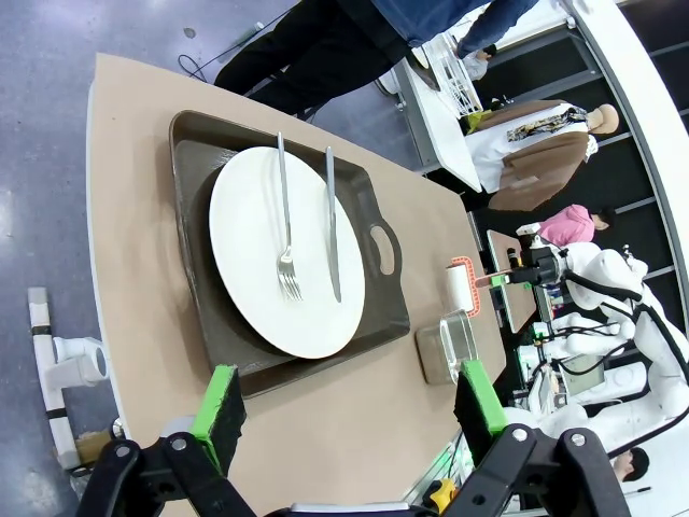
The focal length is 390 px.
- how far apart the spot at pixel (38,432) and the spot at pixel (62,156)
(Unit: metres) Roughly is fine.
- 0.85 m
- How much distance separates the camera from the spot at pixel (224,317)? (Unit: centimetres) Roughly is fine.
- 37 cm
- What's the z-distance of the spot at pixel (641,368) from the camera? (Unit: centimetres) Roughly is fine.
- 334 cm
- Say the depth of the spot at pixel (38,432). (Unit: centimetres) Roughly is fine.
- 76 cm
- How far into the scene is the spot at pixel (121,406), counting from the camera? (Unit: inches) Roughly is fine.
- 10 in
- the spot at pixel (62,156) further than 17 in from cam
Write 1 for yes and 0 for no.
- 1
